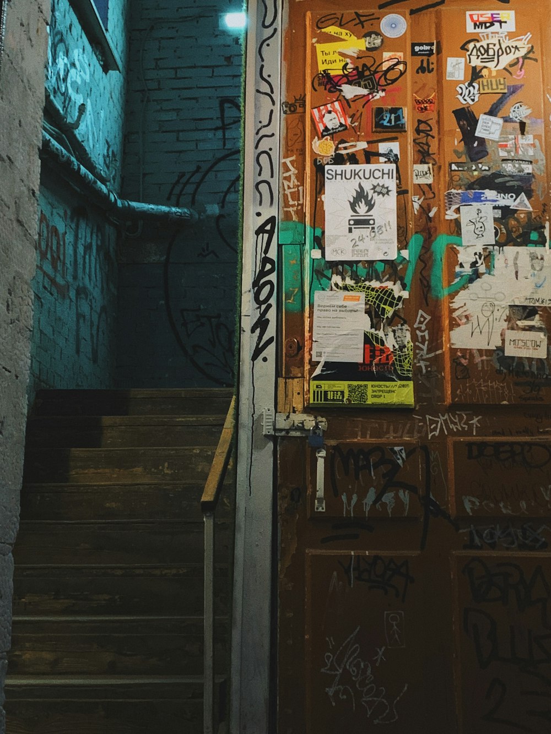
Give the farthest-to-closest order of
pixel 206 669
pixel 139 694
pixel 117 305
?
pixel 117 305
pixel 139 694
pixel 206 669

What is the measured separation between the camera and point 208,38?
8.90m

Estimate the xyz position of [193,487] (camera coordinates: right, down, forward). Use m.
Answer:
(-0.51, 0.74, 4.83)

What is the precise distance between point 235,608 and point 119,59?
23.1ft

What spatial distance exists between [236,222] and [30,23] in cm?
628

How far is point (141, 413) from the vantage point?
6023 millimetres

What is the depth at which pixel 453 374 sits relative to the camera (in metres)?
3.42

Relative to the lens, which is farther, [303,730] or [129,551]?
[129,551]

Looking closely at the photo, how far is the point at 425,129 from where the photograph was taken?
3613mm

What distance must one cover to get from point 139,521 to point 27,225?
101 inches

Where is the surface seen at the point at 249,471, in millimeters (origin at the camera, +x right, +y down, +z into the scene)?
(-115, 458, 3438)

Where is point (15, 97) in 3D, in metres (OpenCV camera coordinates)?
(-0.77, -0.80, 2.33)

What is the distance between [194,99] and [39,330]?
12.6 ft

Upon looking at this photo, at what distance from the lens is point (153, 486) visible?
191 inches

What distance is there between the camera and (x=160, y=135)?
880 centimetres

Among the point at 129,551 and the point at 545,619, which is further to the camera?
the point at 129,551

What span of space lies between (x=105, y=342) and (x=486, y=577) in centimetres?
555

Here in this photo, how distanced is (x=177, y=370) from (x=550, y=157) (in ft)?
17.7

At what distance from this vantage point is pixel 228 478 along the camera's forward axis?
185 inches

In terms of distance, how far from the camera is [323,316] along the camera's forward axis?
3.51 m

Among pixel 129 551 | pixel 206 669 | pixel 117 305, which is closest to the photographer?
pixel 206 669

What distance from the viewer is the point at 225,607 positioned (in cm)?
420
